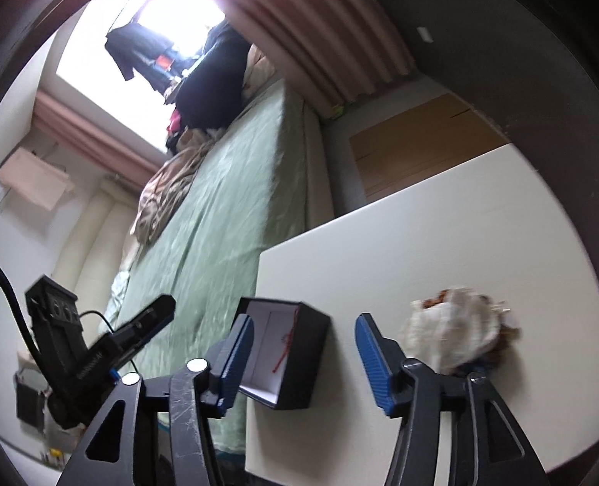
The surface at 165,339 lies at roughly 51.7cm from the camera.
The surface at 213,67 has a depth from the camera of 112.5cm.
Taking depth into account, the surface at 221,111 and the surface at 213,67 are 33.0cm apart.
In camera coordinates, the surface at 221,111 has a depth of 131.7cm.
